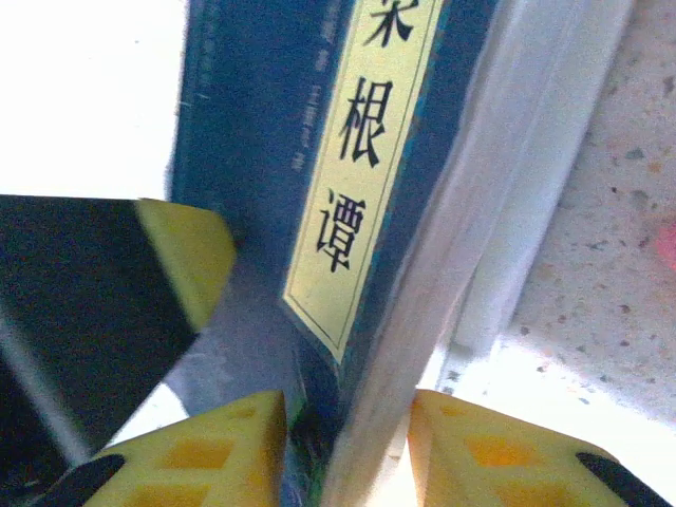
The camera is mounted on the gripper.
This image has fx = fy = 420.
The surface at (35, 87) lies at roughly 0.217 m from the camera.
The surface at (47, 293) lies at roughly 0.080 m from the camera.
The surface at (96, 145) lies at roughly 0.196 m from the camera.
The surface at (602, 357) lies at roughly 0.100 m from the camera.
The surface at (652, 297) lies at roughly 0.093 m from the camera.
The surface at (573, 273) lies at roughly 0.100 m from the camera.
